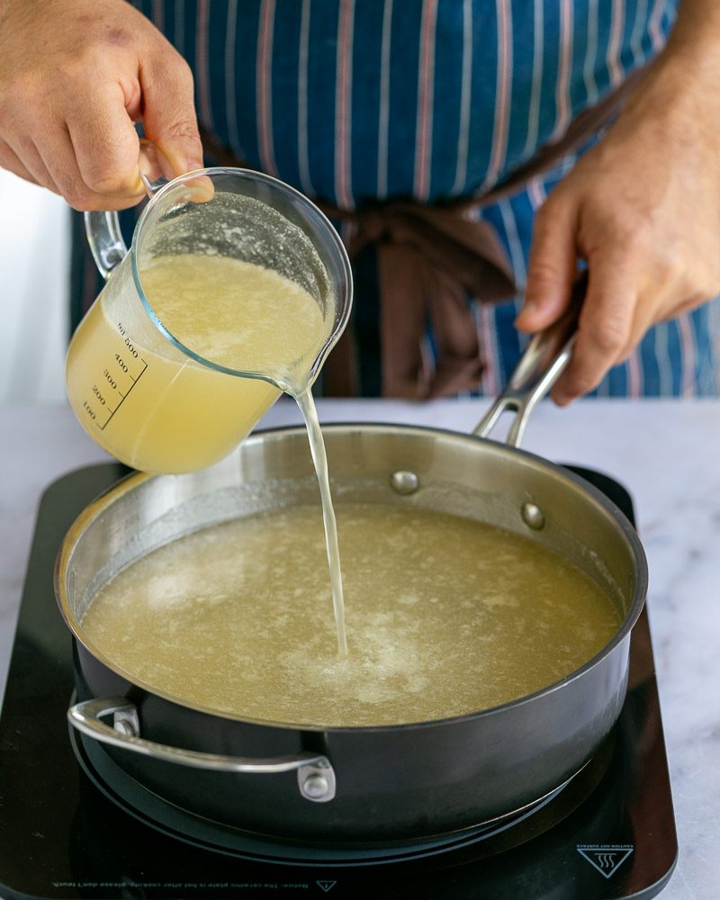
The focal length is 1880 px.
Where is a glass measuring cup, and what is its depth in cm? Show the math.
Location: (174, 356)
Edge pixels: (109, 451), (298, 192)
Apparent span = sqrt((298 - 109)^2 + (451 - 192)^2) = 321 px
Real span ≈ 14.5 cm
Distance from the camera = focal length * real span / apparent span = 1880 * 14.5 / 321 = 84.9 cm
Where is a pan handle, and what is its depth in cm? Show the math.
Location: (132, 742)
Edge pixels: (67, 713), (334, 785)
Apparent span = sqrt((334 - 67)^2 + (785 - 713)^2) = 277 px
Real span ≈ 10.7 cm
Distance from the camera = focal length * real span / apparent span = 1880 * 10.7 / 277 = 72.6 cm
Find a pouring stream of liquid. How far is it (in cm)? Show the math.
Location: (327, 511)
Edge pixels: (308, 387), (346, 654)
Apparent span = sqrt((346 - 308)^2 + (654 - 387)^2) = 270 px
Real span ≈ 12.4 cm
Distance from the camera = focal length * real span / apparent span = 1880 * 12.4 / 270 = 86.3 cm
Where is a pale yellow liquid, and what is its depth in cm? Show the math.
Location: (399, 619)
Edge pixels: (82, 623), (618, 616)
Apparent span = sqrt((618 - 82)^2 + (623 - 616)^2) = 536 px
Real span ≈ 25.7 cm
Distance from the camera = focal length * real span / apparent span = 1880 * 25.7 / 536 = 90.1 cm
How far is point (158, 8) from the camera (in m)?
1.18
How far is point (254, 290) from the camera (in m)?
0.86
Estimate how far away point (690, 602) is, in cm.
95.6
